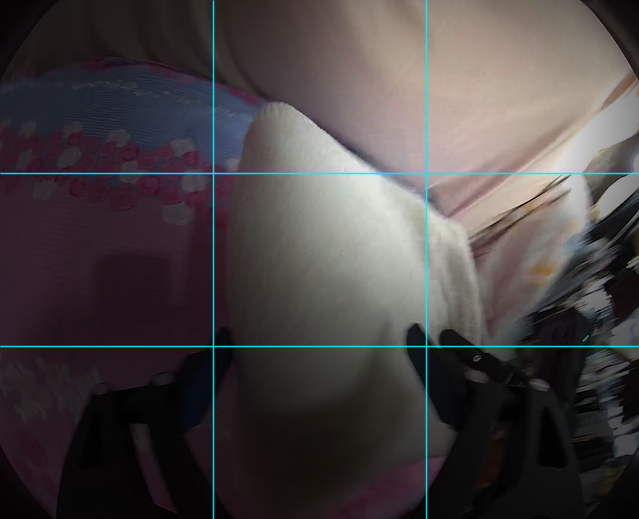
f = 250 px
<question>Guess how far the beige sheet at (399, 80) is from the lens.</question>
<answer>approximately 307 mm</answer>
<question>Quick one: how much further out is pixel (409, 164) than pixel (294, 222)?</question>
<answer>approximately 376 mm</answer>
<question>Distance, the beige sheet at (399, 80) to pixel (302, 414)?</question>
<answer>approximately 449 mm</answer>
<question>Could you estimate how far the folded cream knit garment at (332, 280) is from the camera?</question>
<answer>approximately 120 mm</answer>
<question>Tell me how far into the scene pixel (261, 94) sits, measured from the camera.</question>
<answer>approximately 409 mm</answer>
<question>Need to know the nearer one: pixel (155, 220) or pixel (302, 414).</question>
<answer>pixel (302, 414)</answer>
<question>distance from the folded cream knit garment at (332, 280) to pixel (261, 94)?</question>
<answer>approximately 474 mm</answer>
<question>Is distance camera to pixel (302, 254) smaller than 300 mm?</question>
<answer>yep</answer>
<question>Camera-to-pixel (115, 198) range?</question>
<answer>approximately 187 mm</answer>
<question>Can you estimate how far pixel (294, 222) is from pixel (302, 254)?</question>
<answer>approximately 18 mm</answer>
